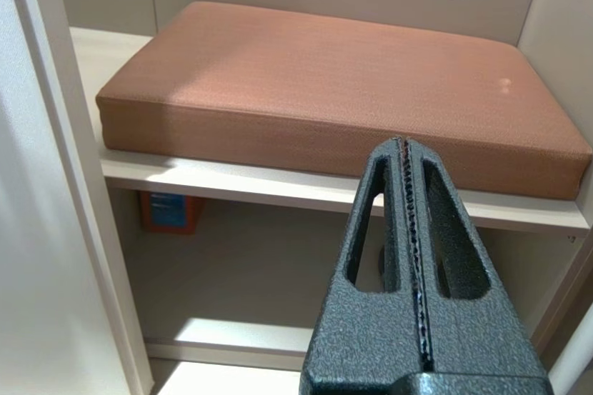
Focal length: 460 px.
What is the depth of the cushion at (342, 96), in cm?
68.3
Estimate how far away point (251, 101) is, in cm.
62.4
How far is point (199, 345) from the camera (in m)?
0.817
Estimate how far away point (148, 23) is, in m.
0.988
